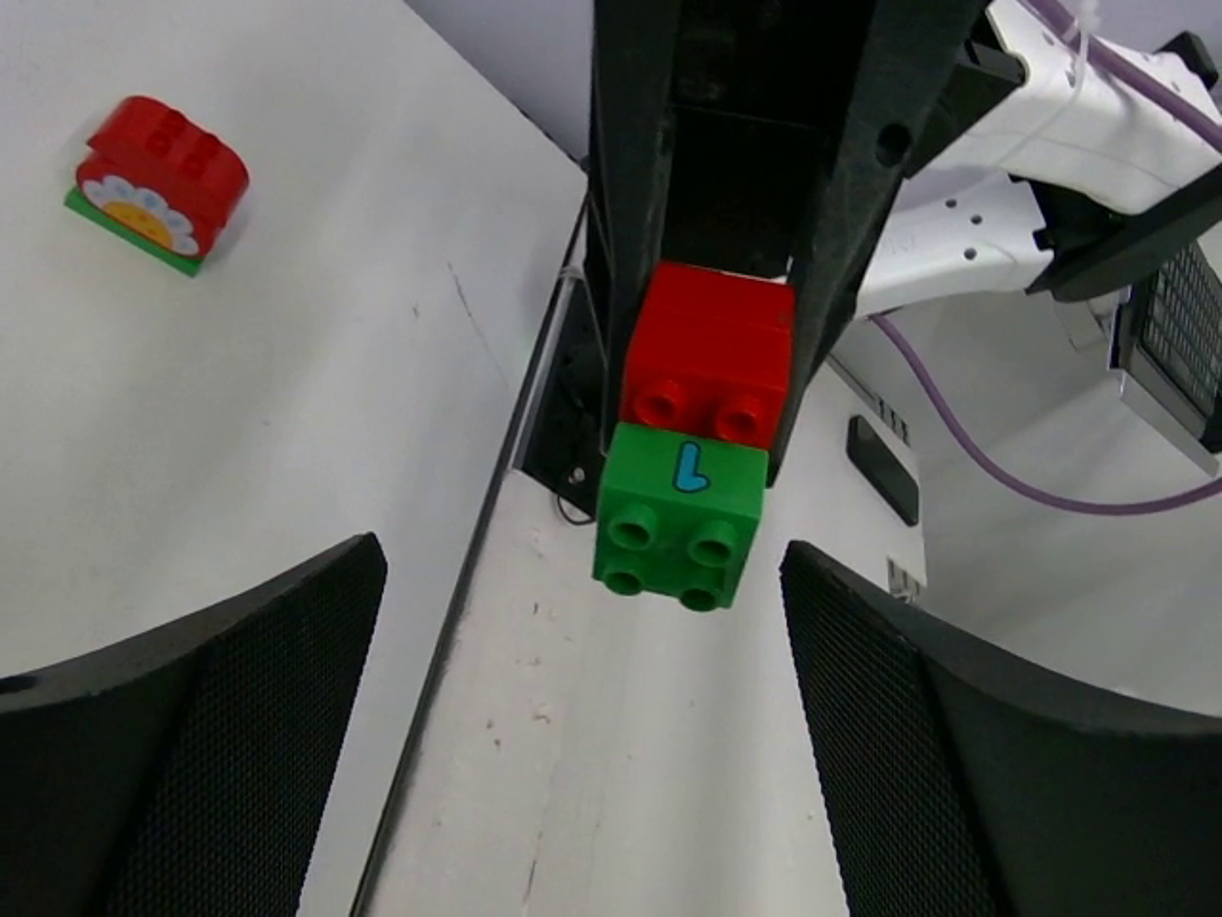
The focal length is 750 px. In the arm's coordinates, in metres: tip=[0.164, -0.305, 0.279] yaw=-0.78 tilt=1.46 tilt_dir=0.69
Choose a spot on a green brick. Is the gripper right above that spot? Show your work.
Green brick: at (678, 518)
Where the gripper would land: (578, 551)
Error right in the picture ≈ 0.008 m
Error up in the picture ≈ 0.003 m
Picture right, in the arm's axes = (cos(yaw), sin(yaw)) = (cos(-0.78), sin(-0.78)) = (0.711, -0.703)
Picture up, in the arm's axes = (-sin(yaw), cos(yaw)) = (0.703, 0.711)
Move = error right · picture right + error up · picture up = 0.008 · (0.711, -0.703) + 0.003 · (0.703, 0.711) = (0.008, -0.003) m
Goal = tip + move = (0.164, -0.305) + (0.008, -0.003) = (0.172, -0.308) m
Length of the move = √(0.008² + (-0.003)²) = 0.009 m
Lined up (within 0.02 m)? 0.009 < 0.02, so yes
